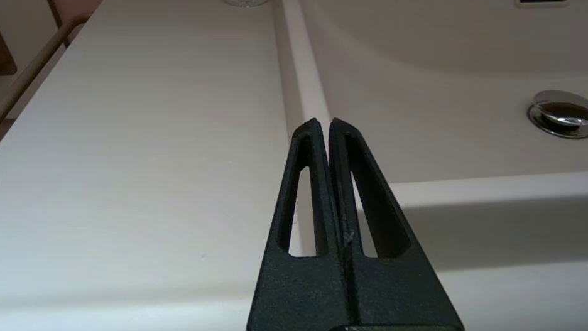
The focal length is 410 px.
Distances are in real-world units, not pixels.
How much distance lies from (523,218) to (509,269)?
4.0cm

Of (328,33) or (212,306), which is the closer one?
(212,306)

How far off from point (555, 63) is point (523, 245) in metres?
0.385

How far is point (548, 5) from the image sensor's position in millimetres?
465

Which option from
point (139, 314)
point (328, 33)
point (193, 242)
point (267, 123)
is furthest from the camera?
point (328, 33)

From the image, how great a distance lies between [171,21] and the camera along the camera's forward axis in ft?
1.562

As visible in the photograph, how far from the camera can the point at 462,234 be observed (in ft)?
0.650

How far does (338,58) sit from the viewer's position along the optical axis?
449 millimetres

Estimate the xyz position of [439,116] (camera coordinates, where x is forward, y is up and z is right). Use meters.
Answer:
(0.430, 0.052, 0.154)

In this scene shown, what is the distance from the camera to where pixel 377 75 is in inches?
18.29

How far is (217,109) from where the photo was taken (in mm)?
349

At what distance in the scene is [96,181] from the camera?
0.934 ft

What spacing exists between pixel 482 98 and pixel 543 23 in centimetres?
11.9

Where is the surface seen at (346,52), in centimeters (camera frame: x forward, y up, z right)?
(46.5, 13.1, 6.0)

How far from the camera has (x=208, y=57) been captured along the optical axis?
1.356 ft

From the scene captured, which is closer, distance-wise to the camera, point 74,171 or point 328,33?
point 74,171

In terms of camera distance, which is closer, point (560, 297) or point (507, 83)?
point (560, 297)

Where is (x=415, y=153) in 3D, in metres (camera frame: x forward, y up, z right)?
(0.373, 0.011, 0.112)

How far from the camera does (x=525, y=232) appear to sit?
204 millimetres

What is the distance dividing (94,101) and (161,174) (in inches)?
4.73

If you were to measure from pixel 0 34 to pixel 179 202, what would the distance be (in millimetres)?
513

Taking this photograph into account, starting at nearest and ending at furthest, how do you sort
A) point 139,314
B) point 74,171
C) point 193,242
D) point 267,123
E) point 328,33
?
point 139,314 < point 193,242 < point 74,171 < point 267,123 < point 328,33

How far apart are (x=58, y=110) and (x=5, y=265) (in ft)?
0.512
